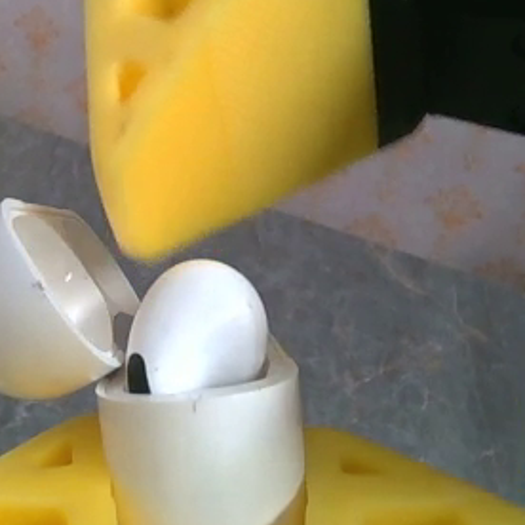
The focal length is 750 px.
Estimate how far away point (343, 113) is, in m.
0.118
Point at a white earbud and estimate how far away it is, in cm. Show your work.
Position in the image: (204, 326)
Edges: (130, 337), (265, 313)
Apparent size = √((265 - 130)² + (337 - 313)²) = 137 px
Actual size ≈ 1.5 cm
Distance from the camera = focal length × actual size / apparent size = 750 × 1.5 / 137 = 8.2 cm
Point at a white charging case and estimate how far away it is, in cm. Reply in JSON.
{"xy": [210, 493], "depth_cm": 6.9}
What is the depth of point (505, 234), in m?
0.753
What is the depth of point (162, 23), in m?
0.089
